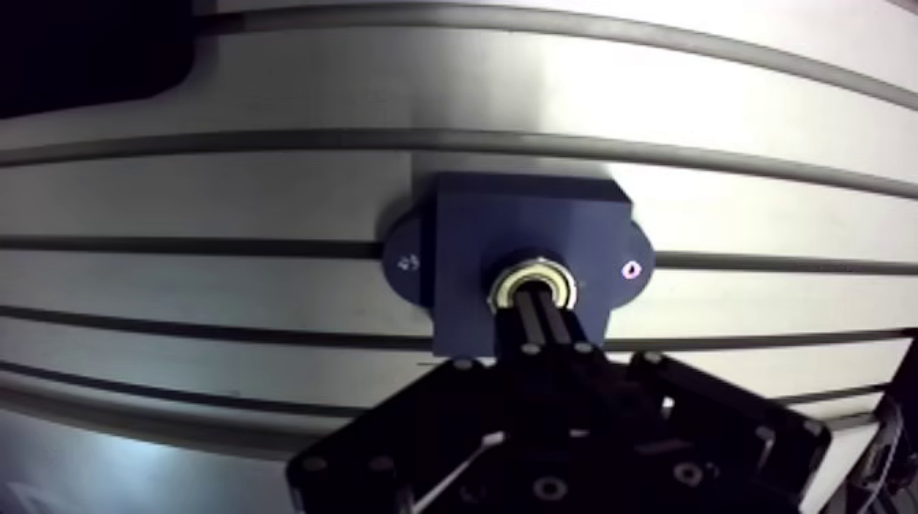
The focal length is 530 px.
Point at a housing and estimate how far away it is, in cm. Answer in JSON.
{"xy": [526, 226], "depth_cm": 19.6}
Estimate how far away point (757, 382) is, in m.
0.27
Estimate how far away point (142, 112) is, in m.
0.20
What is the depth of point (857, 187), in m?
0.21
